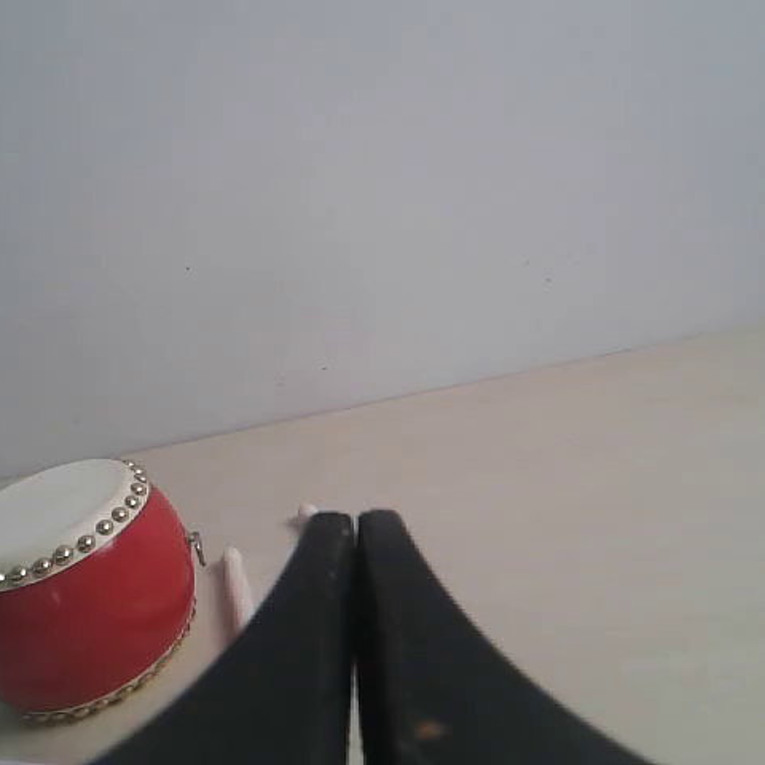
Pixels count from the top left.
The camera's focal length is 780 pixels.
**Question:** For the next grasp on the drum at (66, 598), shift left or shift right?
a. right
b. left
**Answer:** b.

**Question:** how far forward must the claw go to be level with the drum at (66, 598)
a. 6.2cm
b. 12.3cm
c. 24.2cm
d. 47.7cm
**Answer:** c.

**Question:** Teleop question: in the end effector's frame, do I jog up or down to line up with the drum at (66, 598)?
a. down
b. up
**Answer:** a.

